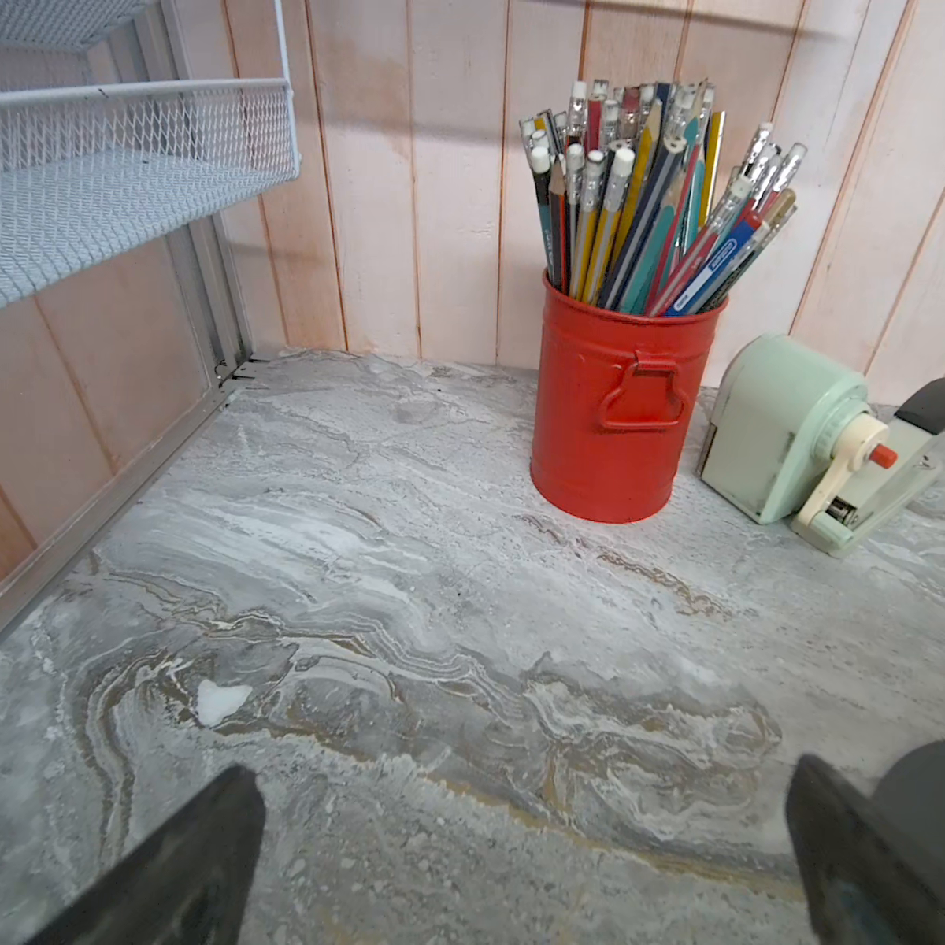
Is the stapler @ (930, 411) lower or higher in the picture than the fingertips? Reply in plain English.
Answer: The stapler @ (930, 411) is higher in the picture.
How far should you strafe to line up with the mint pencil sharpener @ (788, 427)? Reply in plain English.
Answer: Roughly 13.5 cm to the right for the mint pencil sharpener @ (788, 427).
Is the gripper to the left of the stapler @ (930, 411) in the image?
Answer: Yes
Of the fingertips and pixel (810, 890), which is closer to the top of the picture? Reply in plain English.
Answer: The fingertips are closer to the top edge than pixel (810, 890).
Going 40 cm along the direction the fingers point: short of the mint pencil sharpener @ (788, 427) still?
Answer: No
